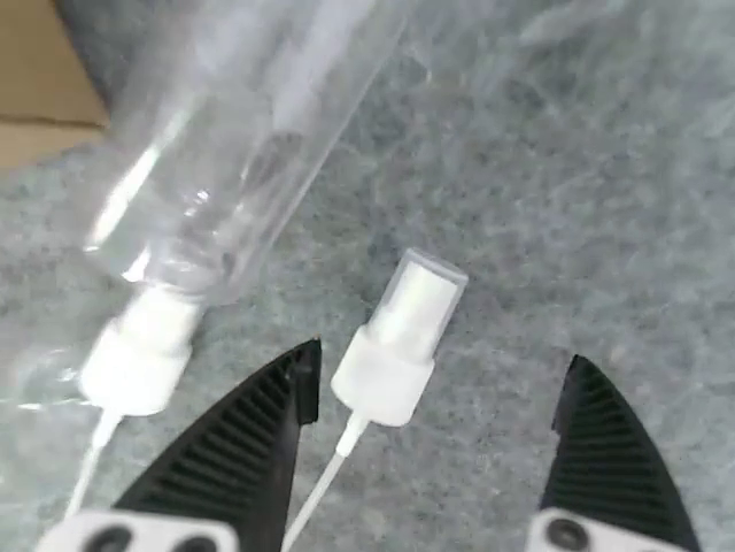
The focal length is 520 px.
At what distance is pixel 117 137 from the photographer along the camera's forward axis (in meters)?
0.134

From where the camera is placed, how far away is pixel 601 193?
134 mm

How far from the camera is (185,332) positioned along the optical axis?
140 millimetres

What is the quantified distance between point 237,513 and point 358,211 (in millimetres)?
78

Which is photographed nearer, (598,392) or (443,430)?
(598,392)

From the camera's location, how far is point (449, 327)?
0.474 ft

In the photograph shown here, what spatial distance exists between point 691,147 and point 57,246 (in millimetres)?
168

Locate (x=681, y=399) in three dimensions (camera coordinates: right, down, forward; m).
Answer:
(0.087, 0.035, 0.149)

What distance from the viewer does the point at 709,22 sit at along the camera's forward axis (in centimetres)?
12.3

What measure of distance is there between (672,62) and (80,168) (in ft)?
0.495

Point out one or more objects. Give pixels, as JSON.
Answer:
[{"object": "clear bottle", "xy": [253, 150]}]

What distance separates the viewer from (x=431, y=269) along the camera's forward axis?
130mm

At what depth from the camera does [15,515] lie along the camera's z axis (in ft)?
0.546

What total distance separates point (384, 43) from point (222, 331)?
87mm

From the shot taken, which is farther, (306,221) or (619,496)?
(306,221)

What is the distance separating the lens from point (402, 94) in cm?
12.9

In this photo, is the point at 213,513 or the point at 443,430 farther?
the point at 443,430

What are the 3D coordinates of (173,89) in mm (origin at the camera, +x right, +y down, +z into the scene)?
(-51, -47, 130)
